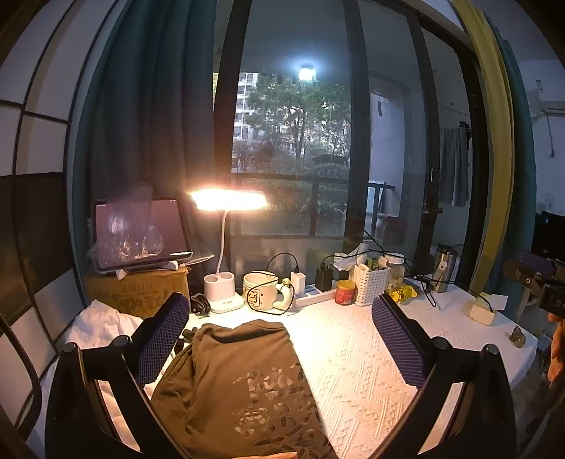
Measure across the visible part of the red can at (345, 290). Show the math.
Physical span ≈ 7.7 cm
Edge pixels: (343, 305), (347, 279)
Apparent span = √((347 - 343)² + (305 - 279)²) = 26 px
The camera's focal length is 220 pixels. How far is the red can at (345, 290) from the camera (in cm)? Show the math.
Depth = focal length × physical span / apparent span = 220 × 7.7 / 26 = 65.2 cm
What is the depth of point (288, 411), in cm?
24.7
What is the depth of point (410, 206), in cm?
75.8
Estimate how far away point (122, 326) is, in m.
0.316
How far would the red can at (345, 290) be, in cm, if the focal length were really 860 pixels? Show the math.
Depth = focal length × physical span / apparent span = 860 × 7.7 / 26 = 254.7 cm
